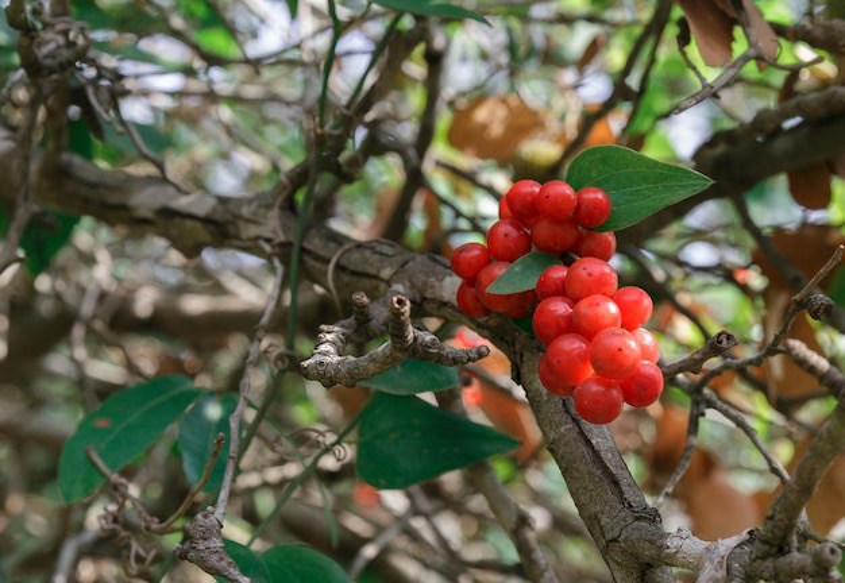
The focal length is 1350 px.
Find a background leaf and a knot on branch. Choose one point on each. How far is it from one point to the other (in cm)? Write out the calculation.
Background leaf: pixel (419, 441), depth ~ 26.4 cm
Knot on branch: pixel (386, 352), depth ~ 19.9 cm
Gap across the image ~ 2.1 cm
Depth gap = 26.4 - 19.9 = 6.5 cm
Distance = sqrt(gap across the image**2 + depth gap**2) = sqrt(2.1**2 + 6.5**2) = 6.8 cm
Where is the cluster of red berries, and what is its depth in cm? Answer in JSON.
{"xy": [567, 297], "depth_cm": 21.5}
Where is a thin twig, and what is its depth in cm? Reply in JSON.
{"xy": [244, 392], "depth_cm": 24.1}
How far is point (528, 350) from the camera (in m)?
0.240
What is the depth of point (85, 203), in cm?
32.2
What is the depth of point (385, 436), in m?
0.268
